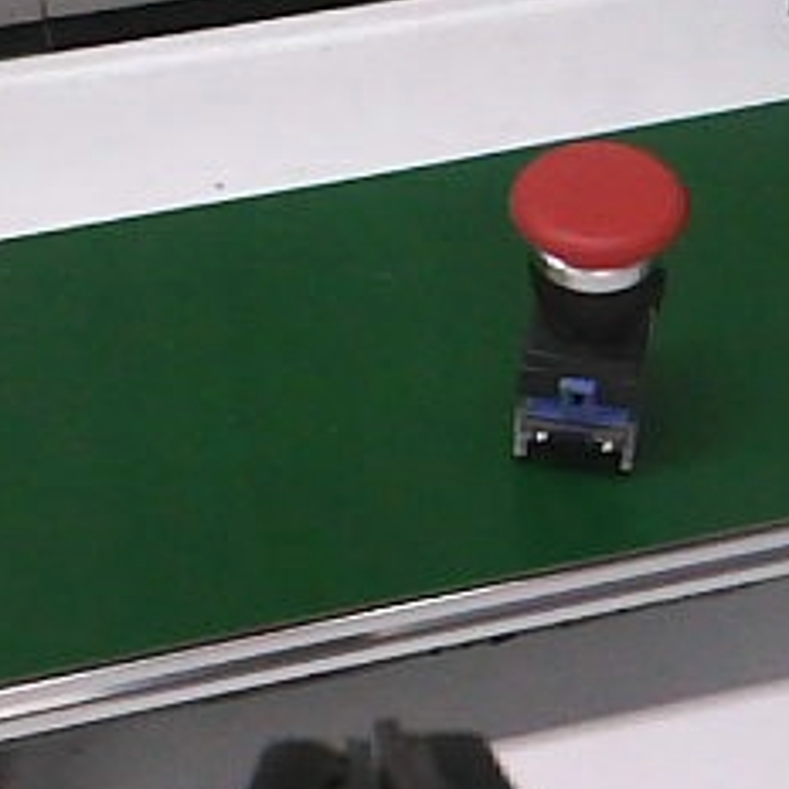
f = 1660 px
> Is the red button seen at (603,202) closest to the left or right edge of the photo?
Right
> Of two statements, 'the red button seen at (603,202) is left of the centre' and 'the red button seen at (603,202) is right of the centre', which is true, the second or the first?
The second
